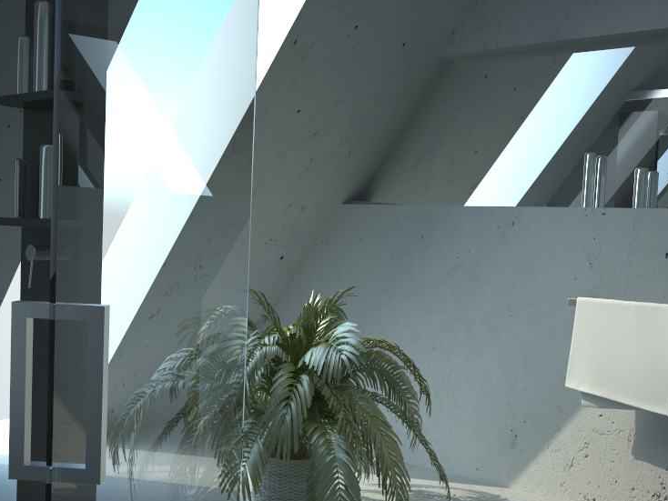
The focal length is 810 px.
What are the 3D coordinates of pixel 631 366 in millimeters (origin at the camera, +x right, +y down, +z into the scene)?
(1099, 431, 2962)

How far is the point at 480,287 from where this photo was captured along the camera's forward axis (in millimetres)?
3576

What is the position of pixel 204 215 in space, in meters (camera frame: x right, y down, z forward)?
(-0.19, -0.05, 1.20)

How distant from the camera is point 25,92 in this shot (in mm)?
1975

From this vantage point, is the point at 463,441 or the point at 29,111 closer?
the point at 29,111

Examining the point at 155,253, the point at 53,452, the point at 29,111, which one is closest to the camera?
the point at 53,452

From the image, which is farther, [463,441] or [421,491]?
[463,441]

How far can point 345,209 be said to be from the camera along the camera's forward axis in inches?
159

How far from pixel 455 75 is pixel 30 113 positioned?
2262 millimetres

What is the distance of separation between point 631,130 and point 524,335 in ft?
3.12

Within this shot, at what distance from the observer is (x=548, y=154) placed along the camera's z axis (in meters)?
3.52

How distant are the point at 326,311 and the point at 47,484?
218 cm

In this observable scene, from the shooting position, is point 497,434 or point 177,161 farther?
point 497,434

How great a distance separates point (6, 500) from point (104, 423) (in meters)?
1.79

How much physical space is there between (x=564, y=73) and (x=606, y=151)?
39cm

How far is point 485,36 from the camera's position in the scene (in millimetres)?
3585

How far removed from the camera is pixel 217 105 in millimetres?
1266

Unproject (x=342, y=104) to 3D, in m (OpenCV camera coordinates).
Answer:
(0.04, -0.63, 3.54)

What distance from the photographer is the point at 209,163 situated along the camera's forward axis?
123 centimetres

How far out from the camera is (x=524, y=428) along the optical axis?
11.3 ft

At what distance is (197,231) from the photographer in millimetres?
1159

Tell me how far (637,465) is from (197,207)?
2585 mm

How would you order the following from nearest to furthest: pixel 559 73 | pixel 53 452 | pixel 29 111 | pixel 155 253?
1. pixel 53 452
2. pixel 155 253
3. pixel 29 111
4. pixel 559 73
